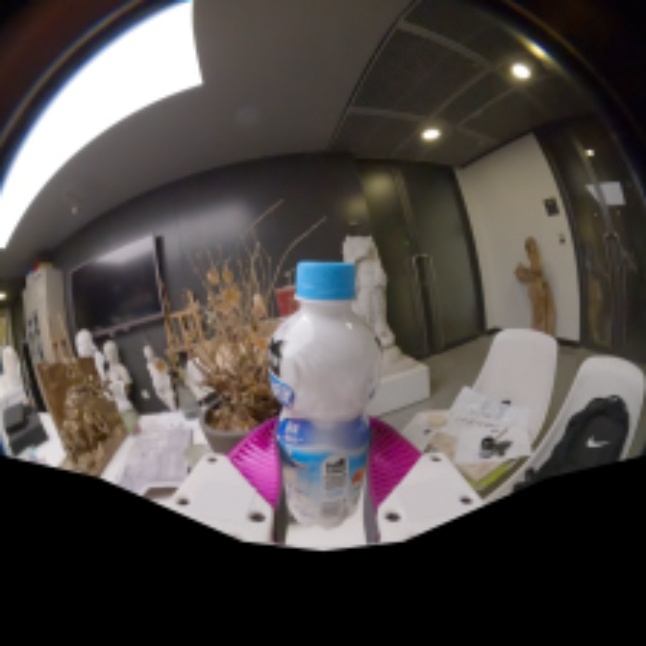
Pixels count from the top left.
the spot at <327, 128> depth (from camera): 2.0 m
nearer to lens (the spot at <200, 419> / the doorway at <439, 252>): the spot at <200, 419>
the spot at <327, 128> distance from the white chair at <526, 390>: 2.7 m
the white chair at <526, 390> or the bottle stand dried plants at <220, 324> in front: the bottle stand dried plants
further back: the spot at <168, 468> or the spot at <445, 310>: the spot at <445, 310>
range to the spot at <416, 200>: 3.0 m
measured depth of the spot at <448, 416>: 1.0 m
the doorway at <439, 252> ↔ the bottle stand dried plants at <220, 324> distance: 3.3 m
